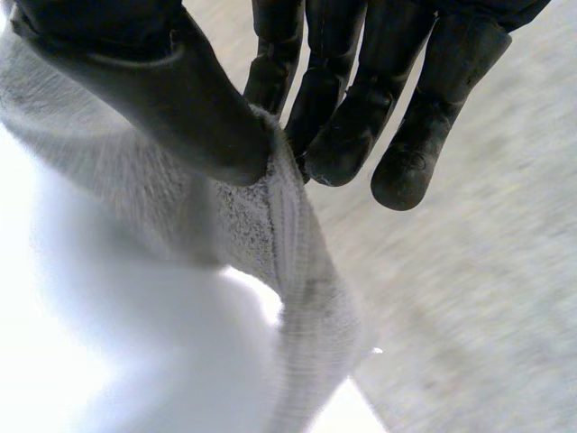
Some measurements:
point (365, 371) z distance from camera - 56.9 cm
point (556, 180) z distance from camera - 45.2 cm
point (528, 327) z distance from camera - 46.3 cm
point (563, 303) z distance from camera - 44.6 cm
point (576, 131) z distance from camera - 44.3 cm
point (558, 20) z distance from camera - 45.3 cm
